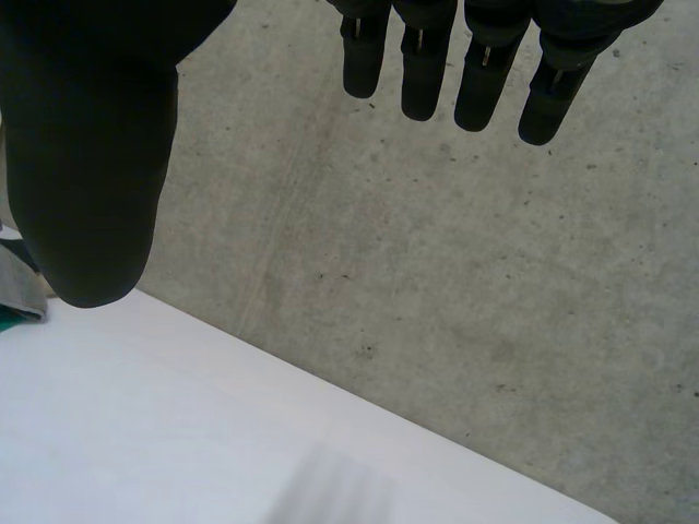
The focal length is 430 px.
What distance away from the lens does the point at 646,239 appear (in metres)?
0.578

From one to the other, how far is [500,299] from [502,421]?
0.598 ft

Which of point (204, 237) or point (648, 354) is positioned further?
point (204, 237)

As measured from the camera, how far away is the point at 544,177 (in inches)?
23.69

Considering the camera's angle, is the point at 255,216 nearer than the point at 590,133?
No

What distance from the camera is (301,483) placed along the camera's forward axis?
1.386ft

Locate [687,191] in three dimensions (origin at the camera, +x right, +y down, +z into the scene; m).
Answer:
(0.452, -0.089, 0.564)

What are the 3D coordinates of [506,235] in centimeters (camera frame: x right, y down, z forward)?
(23.0, -3.3, 61.7)

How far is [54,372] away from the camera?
1.446 feet

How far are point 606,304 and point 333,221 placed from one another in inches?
16.06

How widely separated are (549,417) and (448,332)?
7.38 inches

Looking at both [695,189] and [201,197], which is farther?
[201,197]

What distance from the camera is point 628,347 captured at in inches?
23.21

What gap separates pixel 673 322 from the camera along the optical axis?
575 millimetres

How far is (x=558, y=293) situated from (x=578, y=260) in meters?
0.053

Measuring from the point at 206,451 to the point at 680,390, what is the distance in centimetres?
61.1

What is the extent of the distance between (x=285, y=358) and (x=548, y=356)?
40.0 cm

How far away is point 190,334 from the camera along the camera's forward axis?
661 mm

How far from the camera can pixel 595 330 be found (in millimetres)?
598

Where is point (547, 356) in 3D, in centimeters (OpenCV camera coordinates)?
(29.0, 14.1, 61.4)

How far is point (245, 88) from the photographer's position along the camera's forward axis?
2.273 feet
